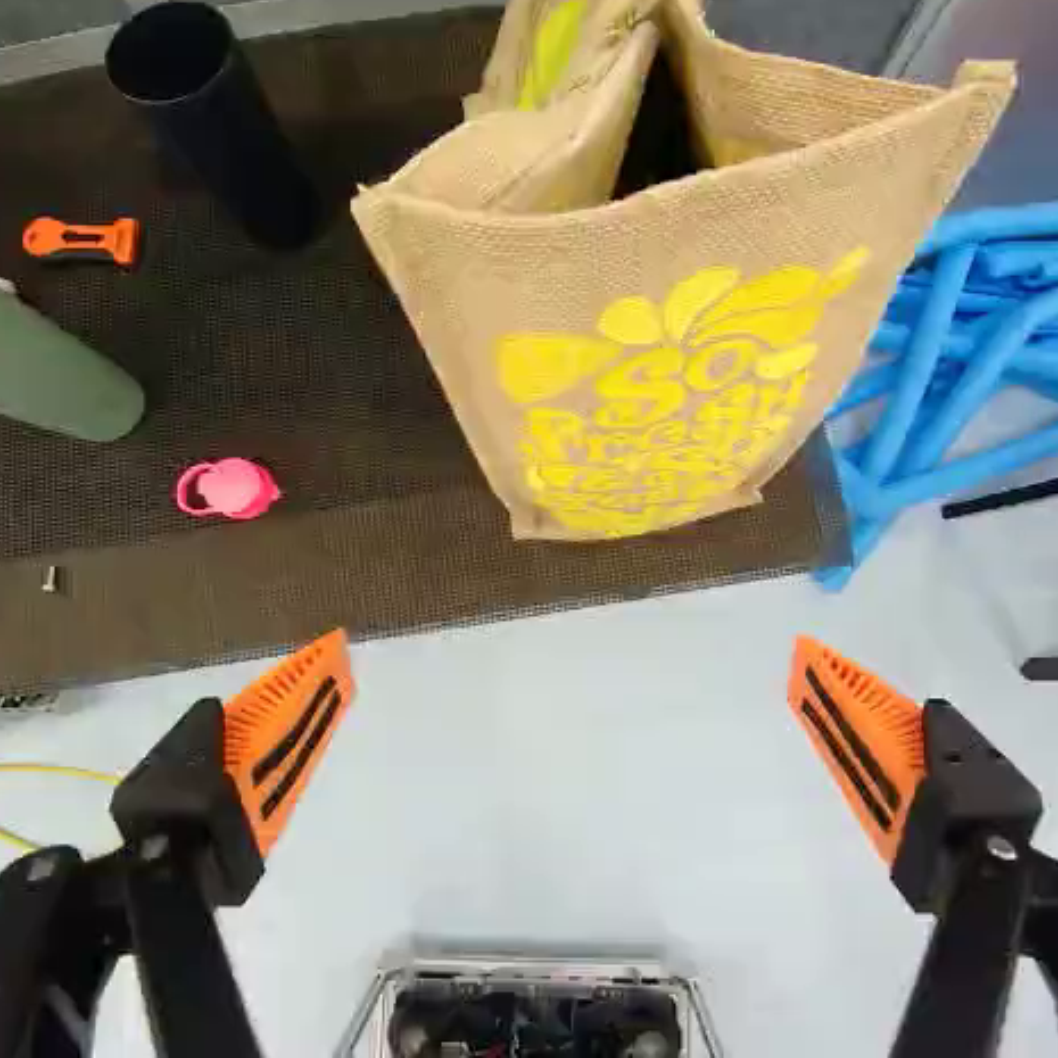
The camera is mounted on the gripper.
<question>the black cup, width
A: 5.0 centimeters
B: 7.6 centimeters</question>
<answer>B</answer>
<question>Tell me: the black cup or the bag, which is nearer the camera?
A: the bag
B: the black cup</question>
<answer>A</answer>
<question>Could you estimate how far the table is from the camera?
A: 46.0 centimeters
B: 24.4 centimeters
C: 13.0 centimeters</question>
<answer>A</answer>
